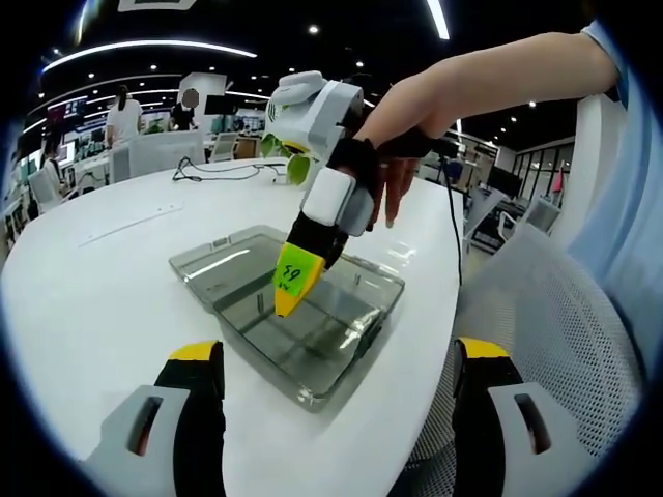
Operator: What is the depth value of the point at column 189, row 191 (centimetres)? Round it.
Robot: I'd say 52 cm.
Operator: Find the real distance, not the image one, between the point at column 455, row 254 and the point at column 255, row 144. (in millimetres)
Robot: 4420 mm or so.
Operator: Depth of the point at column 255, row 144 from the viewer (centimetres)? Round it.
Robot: I'd say 384 cm.
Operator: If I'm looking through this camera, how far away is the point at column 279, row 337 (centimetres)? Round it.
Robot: I'd say 19 cm.
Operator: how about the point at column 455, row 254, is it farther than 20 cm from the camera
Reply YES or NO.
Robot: YES
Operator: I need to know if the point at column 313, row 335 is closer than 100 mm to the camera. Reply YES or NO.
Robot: NO
